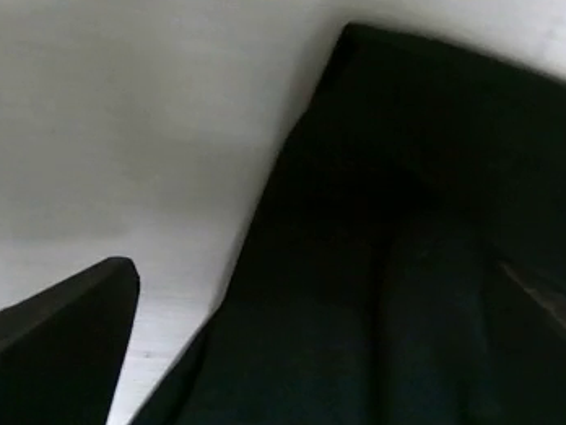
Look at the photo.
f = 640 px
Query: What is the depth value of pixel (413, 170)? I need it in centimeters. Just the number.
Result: 15.8
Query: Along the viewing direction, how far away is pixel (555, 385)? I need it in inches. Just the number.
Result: 3.9
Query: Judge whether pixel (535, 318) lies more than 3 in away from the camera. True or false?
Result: true
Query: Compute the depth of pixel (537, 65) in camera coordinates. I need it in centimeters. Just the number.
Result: 14.3
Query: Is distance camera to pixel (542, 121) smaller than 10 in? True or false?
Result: true
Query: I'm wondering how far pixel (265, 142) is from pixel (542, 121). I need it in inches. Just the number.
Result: 2.6
